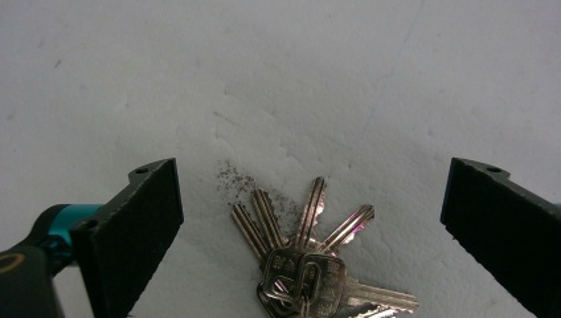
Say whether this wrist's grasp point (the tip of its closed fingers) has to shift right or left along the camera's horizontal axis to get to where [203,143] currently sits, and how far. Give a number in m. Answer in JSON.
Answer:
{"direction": "left", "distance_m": 0.044}

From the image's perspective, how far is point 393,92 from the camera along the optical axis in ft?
0.45

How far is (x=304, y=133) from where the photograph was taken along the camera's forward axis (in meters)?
0.13

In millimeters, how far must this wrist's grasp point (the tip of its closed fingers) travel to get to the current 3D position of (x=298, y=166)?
18

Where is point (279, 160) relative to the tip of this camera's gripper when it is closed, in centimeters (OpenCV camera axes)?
(-0.9, -0.5, 1.9)

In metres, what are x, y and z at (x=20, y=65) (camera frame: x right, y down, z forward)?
(-0.129, -0.046, 0.142)

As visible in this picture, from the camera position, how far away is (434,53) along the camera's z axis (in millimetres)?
139

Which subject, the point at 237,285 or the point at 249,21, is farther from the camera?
the point at 249,21

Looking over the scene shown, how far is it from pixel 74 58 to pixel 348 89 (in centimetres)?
13.6

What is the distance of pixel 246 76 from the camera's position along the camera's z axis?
0.454ft

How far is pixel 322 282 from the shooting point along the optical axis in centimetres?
11.4

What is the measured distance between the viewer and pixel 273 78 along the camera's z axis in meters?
0.14

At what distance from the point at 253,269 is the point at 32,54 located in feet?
0.50

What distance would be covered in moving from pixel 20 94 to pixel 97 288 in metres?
0.13

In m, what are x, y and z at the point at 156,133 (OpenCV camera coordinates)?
(-0.058, -0.012, 0.134)

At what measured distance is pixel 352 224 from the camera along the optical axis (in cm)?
12.4

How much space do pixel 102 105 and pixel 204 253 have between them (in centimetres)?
8.6

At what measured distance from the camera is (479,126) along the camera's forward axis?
13.2cm

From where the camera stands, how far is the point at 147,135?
13.4 centimetres

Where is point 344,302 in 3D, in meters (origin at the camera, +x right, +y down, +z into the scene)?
(0.026, 0.058, 0.115)

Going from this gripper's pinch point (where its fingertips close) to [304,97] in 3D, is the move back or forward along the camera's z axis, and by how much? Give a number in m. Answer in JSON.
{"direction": "forward", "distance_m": 0.024}

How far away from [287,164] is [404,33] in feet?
0.28

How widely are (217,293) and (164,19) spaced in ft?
0.44
